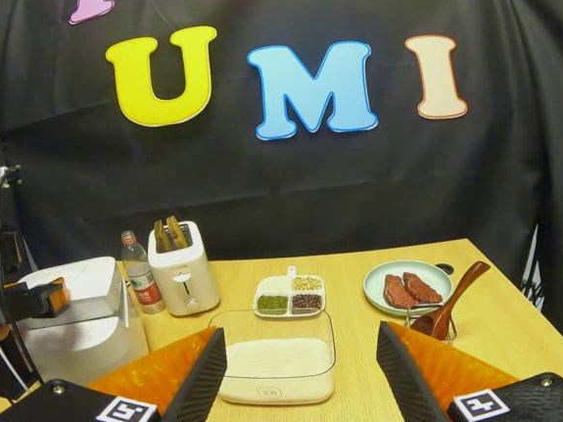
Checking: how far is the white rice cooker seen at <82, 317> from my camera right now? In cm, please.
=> It's about 38.8 centimetres away.
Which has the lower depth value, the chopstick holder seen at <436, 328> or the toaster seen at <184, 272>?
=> It looks like the chopstick holder is nearer.
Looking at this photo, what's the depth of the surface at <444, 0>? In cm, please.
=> Estimated at 68.1 centimetres.
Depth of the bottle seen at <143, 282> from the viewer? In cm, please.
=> 61.8 centimetres.
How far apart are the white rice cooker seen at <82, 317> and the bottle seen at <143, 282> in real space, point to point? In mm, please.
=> Straight line: 231 millimetres.
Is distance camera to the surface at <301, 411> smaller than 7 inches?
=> No
